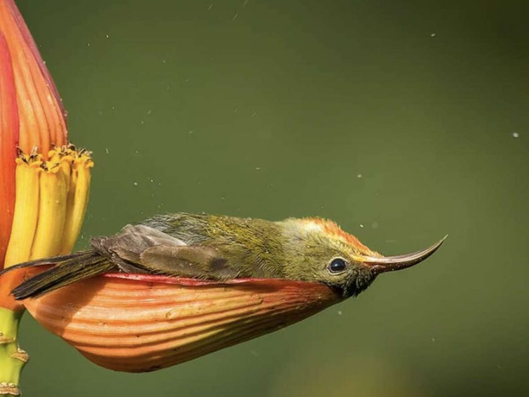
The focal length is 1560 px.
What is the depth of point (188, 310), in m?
0.35
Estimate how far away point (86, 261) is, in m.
0.36
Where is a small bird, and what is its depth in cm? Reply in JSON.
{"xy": [225, 252], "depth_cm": 38.1}
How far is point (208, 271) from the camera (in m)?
0.36
